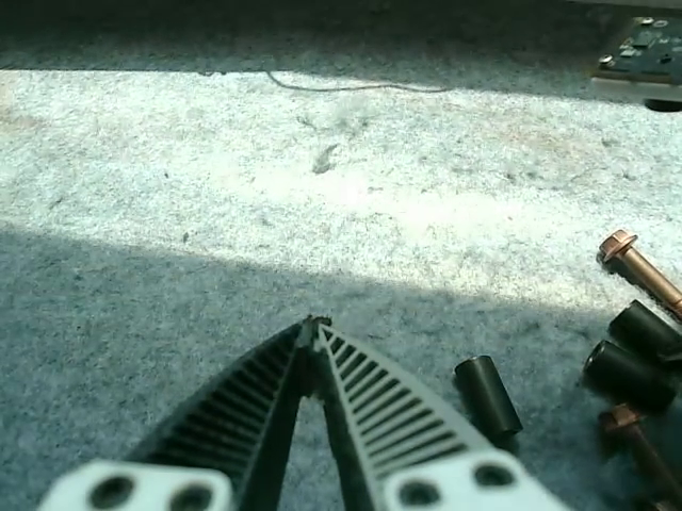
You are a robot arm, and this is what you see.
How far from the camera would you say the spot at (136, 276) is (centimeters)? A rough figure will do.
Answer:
26
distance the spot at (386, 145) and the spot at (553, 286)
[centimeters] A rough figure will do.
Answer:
14
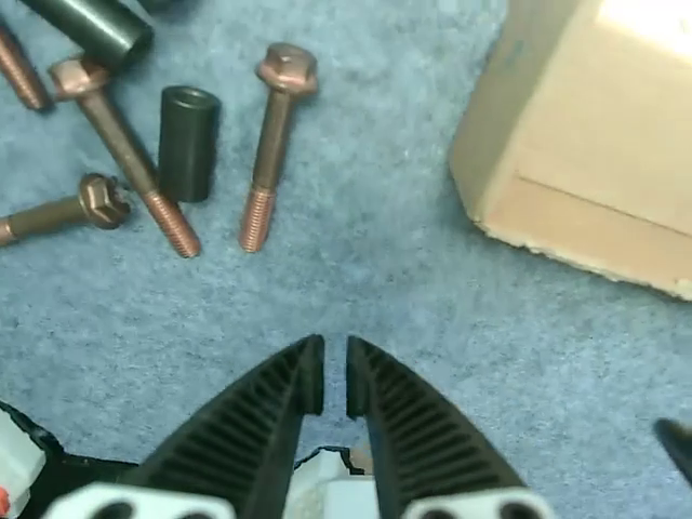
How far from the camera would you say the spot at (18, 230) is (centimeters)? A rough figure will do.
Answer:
18
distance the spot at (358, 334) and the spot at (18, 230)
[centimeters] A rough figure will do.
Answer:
14
